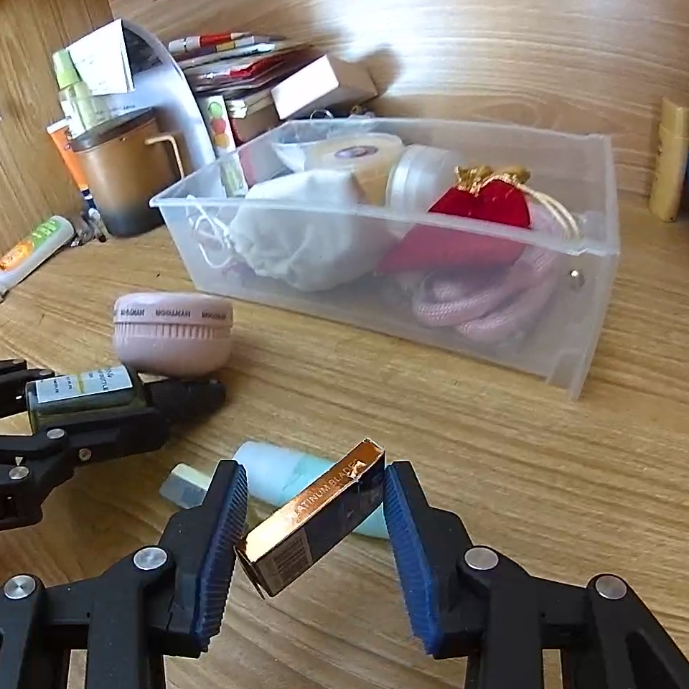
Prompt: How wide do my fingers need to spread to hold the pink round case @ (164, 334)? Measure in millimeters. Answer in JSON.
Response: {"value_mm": 39}

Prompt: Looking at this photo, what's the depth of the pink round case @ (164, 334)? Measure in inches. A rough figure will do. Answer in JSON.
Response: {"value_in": 8}

